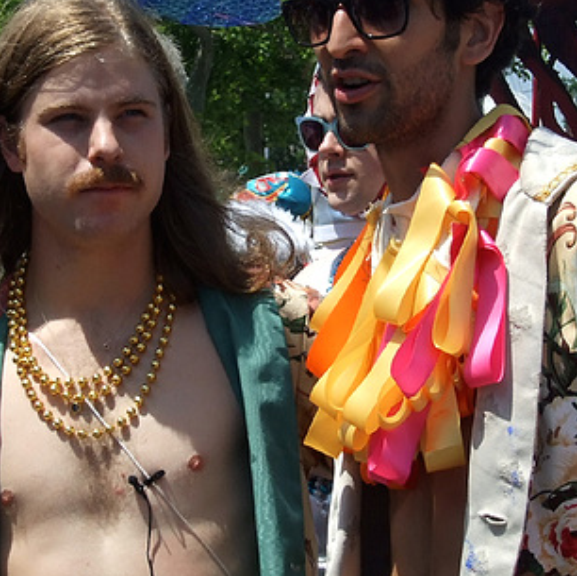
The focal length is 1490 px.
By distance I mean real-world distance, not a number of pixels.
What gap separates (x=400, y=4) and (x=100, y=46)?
615 mm

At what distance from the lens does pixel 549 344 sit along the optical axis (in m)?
2.06

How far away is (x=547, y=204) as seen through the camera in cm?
209

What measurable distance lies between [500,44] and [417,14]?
0.23m

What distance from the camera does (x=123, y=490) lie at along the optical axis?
8.23ft

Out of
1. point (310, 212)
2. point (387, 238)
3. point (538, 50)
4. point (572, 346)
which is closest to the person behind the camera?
point (572, 346)

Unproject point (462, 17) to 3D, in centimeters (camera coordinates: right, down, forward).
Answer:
(28, -43, 237)

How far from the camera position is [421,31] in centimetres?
231

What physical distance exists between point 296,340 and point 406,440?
0.56 meters

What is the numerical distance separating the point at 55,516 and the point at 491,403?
832 millimetres

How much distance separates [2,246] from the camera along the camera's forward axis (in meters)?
2.85

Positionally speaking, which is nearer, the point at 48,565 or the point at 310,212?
the point at 48,565

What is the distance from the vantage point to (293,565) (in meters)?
2.47

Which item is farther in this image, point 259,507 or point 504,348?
point 259,507

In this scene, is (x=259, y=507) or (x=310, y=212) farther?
(x=310, y=212)

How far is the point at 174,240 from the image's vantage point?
2.76 meters

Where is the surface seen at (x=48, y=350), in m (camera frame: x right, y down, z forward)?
(-0.43, 0.11, 2.65)

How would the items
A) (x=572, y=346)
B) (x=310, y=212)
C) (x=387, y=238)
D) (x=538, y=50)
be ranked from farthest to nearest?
(x=310, y=212), (x=538, y=50), (x=387, y=238), (x=572, y=346)

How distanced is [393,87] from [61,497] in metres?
0.88

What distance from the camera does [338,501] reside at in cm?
237

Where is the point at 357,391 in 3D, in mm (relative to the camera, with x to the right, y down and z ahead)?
(104, 156, 2254)

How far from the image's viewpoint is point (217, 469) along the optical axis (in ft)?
8.36

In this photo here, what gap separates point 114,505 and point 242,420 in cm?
27
